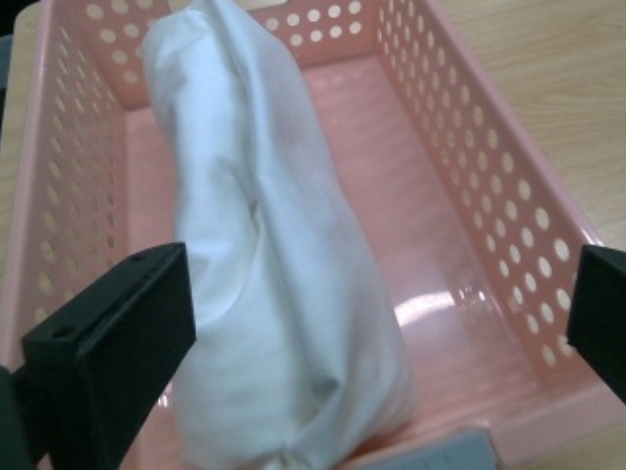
estimated depth of the pink perforated plastic basket located at [505, 206]: 19 centimetres
estimated depth of the surface at [10, 269]: 16 centimetres
estimated depth of the surface at [403, 147]: 28 centimetres
estimated depth of the surface at [177, 151]: 19 centimetres
estimated depth of the surface at [599, 214]: 24 centimetres
estimated depth of the surface at [458, 116]: 22 centimetres
viewer distance to the surface at [366, 422]: 14 centimetres
